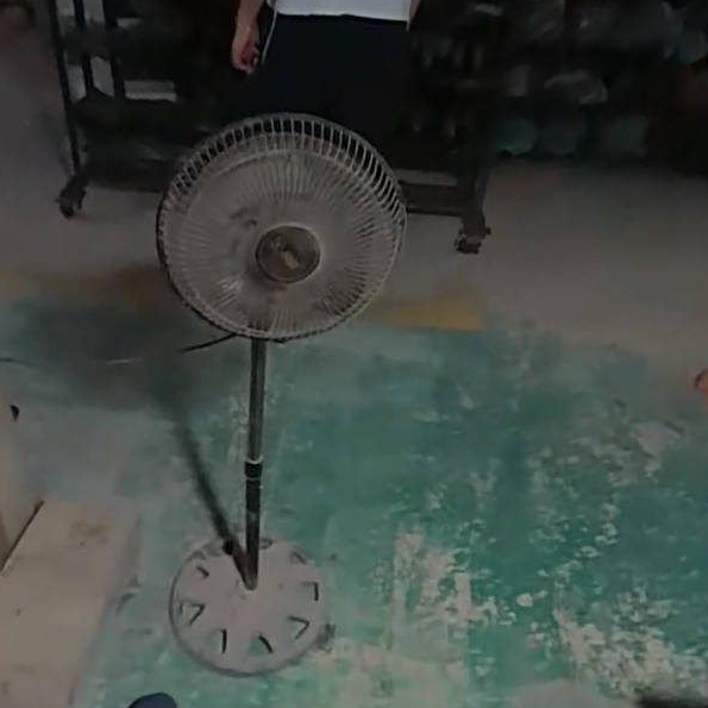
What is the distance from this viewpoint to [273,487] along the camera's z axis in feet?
5.16

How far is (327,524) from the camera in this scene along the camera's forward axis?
151.0 centimetres

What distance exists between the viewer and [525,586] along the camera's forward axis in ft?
4.67

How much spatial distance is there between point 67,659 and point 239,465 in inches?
20.76

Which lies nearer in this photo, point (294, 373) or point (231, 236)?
point (231, 236)

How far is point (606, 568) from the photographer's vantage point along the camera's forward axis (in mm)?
1486

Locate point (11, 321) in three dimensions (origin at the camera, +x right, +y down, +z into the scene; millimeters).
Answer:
(-961, -90, 1889)

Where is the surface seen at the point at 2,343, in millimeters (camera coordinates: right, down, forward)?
(-962, -29, 1846)

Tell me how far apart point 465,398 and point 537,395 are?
0.22 metres

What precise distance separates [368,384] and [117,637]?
0.89 m

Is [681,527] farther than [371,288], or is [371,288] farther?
[681,527]

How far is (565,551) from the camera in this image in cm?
151.1

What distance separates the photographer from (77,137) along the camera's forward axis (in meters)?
2.34

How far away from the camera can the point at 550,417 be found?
185.6cm

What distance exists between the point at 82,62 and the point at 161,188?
2.055 feet

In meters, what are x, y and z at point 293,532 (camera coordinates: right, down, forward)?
(-0.132, 0.389, 1.483)

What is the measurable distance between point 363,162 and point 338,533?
97.8 cm

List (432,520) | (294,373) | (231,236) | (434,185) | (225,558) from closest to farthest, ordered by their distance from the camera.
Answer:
(231,236)
(225,558)
(432,520)
(294,373)
(434,185)

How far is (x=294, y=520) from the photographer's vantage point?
59.55 inches

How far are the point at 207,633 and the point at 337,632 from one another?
241 millimetres

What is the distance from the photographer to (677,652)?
52.81 inches

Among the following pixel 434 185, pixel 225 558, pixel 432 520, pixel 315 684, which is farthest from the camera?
pixel 434 185

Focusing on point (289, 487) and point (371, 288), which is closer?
point (371, 288)
